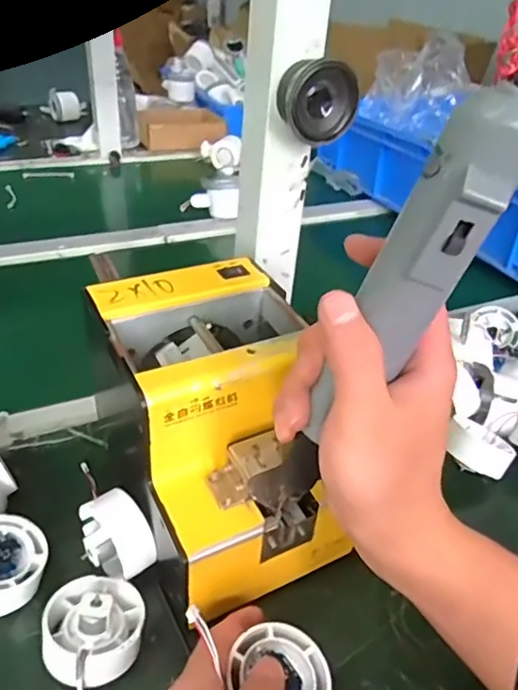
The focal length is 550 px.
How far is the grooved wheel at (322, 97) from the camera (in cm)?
37.7
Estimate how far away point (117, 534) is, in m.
0.330
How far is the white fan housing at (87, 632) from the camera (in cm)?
31.3
